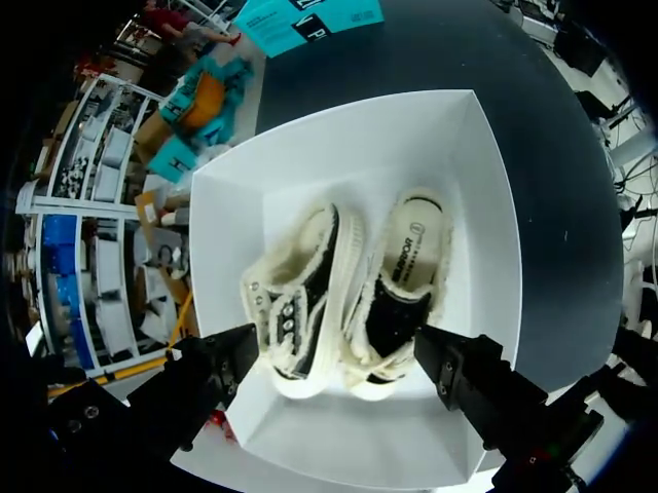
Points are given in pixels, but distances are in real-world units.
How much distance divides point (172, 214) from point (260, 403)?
1.549 meters

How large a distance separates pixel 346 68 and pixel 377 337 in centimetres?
43.2

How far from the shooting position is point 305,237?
0.897ft

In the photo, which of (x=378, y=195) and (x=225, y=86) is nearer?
(x=378, y=195)

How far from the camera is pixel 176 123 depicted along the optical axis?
1.012 metres

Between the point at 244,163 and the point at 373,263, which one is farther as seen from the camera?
the point at 244,163

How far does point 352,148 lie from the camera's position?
0.212m

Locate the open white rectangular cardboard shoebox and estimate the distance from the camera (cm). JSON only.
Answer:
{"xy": [484, 205], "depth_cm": 15.9}

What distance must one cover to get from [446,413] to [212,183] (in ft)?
1.513

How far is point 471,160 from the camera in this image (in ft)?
0.539

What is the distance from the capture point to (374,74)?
0.272m

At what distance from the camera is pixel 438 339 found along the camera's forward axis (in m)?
0.079

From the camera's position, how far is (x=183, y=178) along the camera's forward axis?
1.286m

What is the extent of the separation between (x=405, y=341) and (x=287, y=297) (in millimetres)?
130

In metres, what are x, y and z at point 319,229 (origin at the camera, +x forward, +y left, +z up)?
(0.267, 0.020, 0.029)

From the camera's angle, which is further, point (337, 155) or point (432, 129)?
point (337, 155)

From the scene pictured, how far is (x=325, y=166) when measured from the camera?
0.837 ft

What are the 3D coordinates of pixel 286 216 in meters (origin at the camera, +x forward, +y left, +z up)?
(0.317, 0.074, 0.055)
